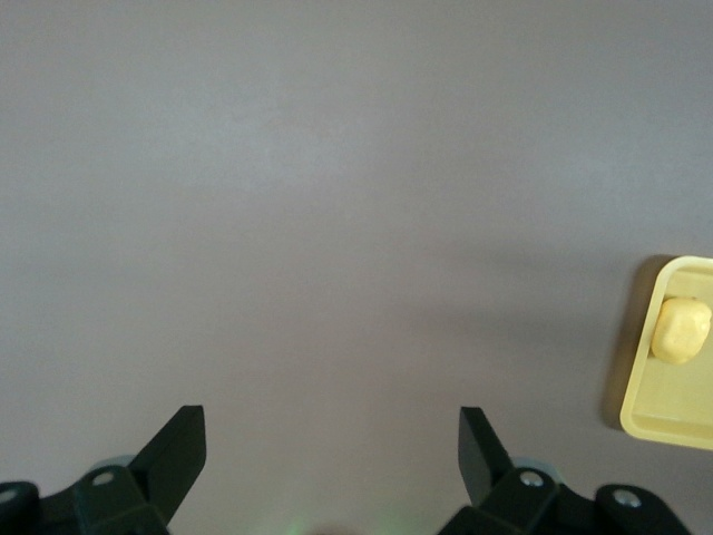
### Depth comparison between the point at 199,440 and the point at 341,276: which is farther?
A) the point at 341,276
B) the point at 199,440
A

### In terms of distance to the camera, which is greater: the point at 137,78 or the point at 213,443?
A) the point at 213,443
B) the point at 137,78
A

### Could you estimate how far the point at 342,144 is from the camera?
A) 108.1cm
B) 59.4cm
B

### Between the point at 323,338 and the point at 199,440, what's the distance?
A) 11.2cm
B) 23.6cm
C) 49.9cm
C

